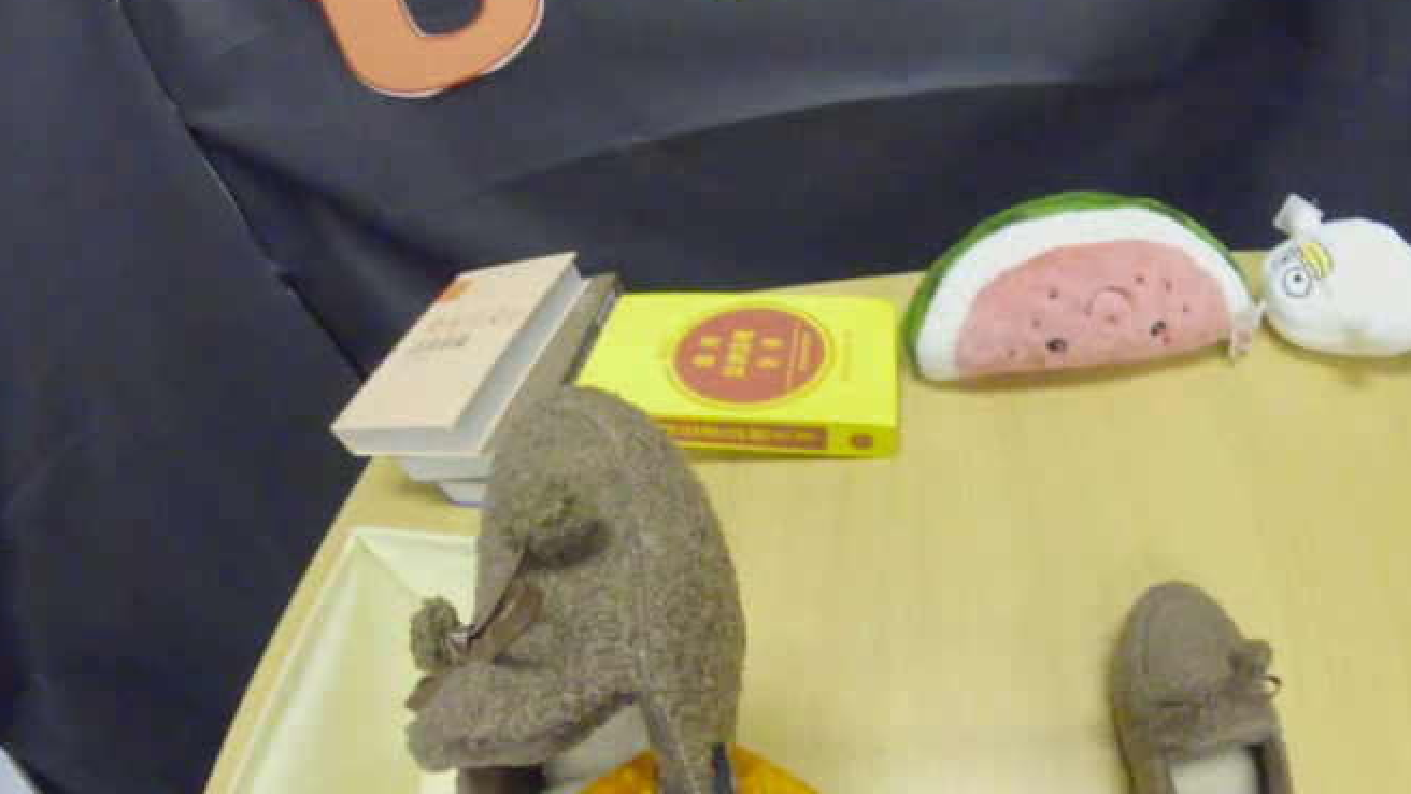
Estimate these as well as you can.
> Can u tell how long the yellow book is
26.7 centimetres
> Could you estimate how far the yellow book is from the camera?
56.6 centimetres
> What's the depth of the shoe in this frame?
25.2 centimetres
